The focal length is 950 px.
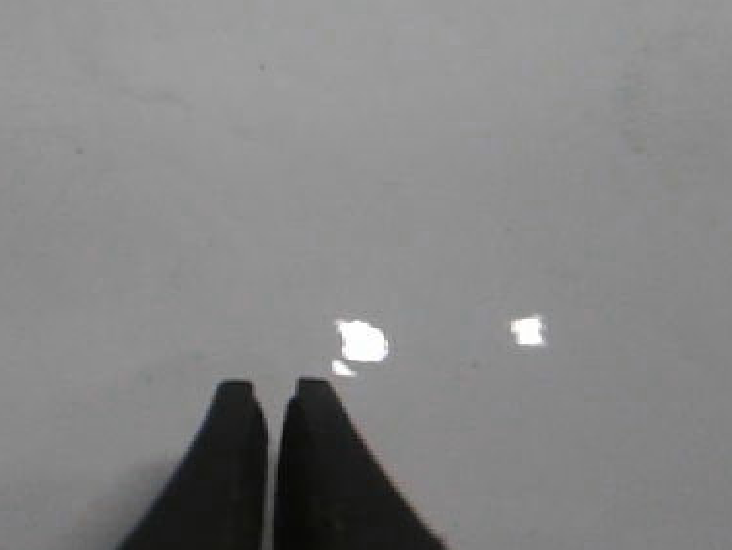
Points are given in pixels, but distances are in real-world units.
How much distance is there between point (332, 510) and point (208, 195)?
7.3cm

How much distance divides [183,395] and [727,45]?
101 millimetres

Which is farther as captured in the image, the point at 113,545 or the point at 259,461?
the point at 113,545

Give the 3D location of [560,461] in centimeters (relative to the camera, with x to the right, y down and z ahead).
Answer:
(2.9, 2.8, 15.4)

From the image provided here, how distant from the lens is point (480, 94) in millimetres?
151

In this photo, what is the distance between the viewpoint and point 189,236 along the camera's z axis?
148mm

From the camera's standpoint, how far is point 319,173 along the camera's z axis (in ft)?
0.49

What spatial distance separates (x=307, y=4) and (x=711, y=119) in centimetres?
6.6

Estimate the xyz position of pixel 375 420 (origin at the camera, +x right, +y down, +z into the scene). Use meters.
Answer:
(0.001, 0.022, 0.152)

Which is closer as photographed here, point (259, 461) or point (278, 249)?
point (259, 461)

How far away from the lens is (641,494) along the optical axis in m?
0.15

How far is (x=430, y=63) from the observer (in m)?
0.15

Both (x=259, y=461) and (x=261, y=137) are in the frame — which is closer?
(x=259, y=461)

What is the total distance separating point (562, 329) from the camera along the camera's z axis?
0.15m

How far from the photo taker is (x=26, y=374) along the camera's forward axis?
14.6 cm

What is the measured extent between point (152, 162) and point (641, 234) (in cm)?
7.7

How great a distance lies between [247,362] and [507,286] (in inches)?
1.66

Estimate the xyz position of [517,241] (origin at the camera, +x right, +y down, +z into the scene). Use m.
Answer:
(0.023, -0.005, 0.153)

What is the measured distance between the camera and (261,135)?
14.9 cm

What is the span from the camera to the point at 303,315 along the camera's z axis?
150 millimetres

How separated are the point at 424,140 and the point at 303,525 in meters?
0.08
